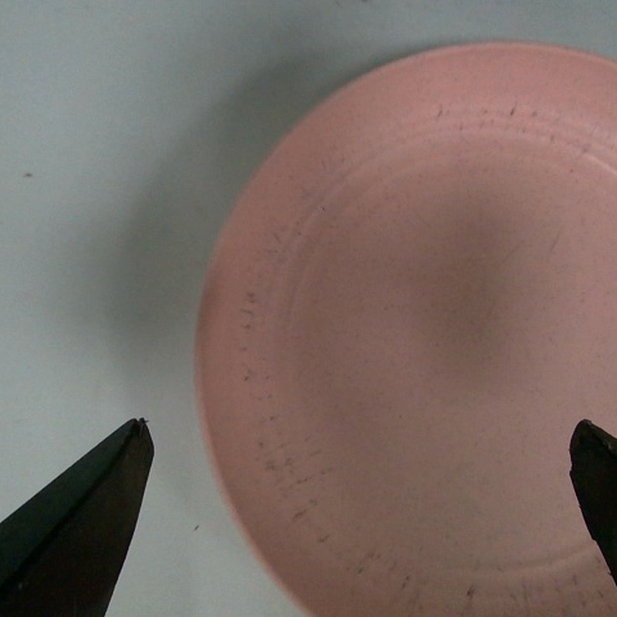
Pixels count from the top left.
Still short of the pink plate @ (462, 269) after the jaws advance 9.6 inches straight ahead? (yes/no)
No
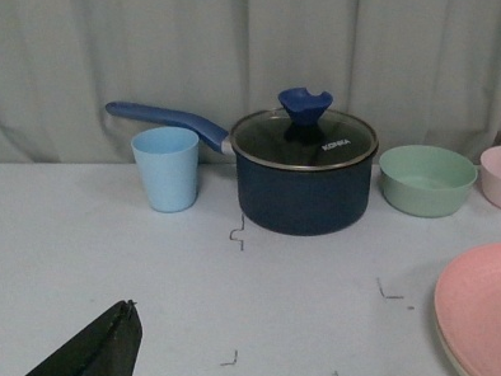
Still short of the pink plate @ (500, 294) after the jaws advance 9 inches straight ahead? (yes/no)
Yes
